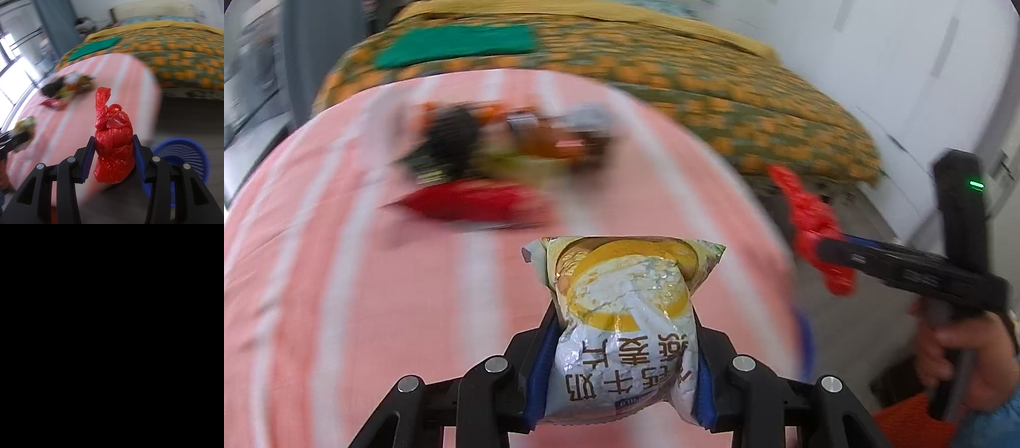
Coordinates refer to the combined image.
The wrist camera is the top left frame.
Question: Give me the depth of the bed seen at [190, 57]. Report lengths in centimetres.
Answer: 33.0

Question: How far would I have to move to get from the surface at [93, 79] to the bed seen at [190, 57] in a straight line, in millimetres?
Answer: 434

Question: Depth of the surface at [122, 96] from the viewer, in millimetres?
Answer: 244

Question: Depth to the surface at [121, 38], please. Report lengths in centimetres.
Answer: 63.2

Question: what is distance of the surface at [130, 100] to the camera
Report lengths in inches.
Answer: 8.9

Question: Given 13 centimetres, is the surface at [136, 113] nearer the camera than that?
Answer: no

